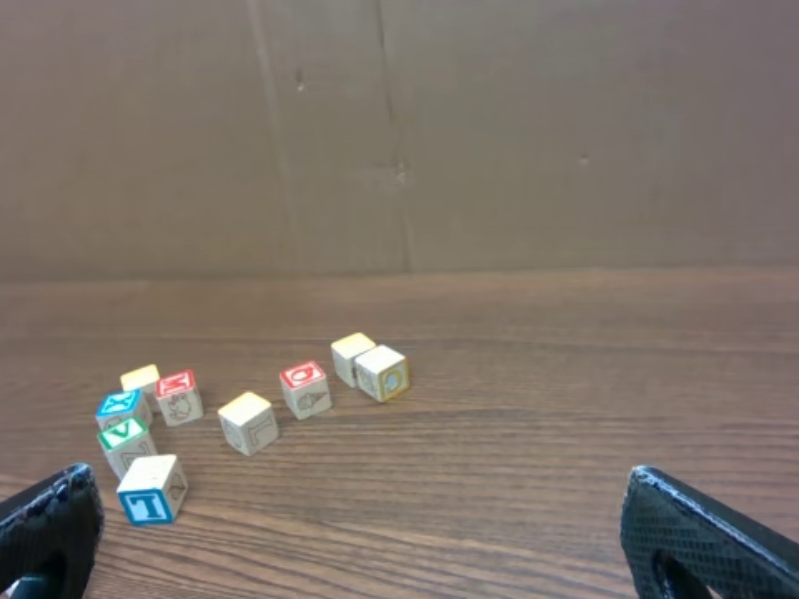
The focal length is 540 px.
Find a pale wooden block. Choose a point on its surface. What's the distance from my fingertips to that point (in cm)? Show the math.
Where the fingertips would meet: at (356, 495), depth ≈ 9.5 cm
Pale wooden block: at (247, 415), depth ≈ 39.2 cm
Forward = object depth - fingertip depth = 39.2 - 9.5 = 29.7 cm
Right of the fingertips ≈ -8.0 cm
Down from the fingertips ≈ 5.1 cm
Distance = √(forward² + right² + down²) = √(29.7² + (-8.0)² + 5.1²) = 31.2 cm
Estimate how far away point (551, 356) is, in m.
0.45
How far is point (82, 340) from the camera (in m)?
0.63
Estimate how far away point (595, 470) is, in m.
0.33
